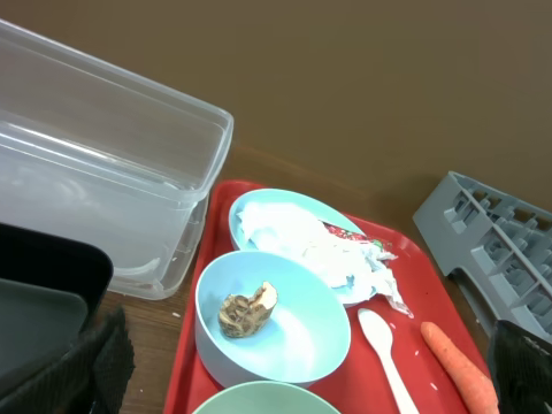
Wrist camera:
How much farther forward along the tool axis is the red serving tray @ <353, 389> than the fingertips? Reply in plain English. The red serving tray @ <353, 389> lies ahead of the gripper tips, along the gripper axis, by 13.5 centimetres.
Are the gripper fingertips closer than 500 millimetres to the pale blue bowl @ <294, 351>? Yes.
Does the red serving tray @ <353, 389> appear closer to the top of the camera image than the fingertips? No.
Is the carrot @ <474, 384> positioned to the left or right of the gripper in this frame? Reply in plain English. In the photo, the carrot @ <474, 384> is found to the right of the gripper.
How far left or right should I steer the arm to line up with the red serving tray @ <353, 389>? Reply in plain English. The lateral offset of the red serving tray @ <353, 389> from the gripper fingertips is 3.6 centimetres to the right.
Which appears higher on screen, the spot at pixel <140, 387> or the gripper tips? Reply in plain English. The gripper tips are higher in the photo.
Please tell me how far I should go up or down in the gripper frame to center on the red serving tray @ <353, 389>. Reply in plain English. The TCP, moving up or down in the gripper's frame to center on the red serving tray @ <353, 389>, needs to go 19.2 centimetres down.
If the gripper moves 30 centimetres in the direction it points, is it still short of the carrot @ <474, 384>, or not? No.
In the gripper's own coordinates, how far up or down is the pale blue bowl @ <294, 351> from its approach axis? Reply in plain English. In the gripper's own frame, the vertical correction needed to align with the pale blue bowl @ <294, 351> is 16.4 centimetres down.
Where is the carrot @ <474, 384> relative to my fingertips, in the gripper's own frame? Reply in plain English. Measured from the fingertips in the gripper's own frame, the carrot @ <474, 384> lies 14.8 centimetres to the right, 21.6 centimetres down and 15.8 centimetres forward.
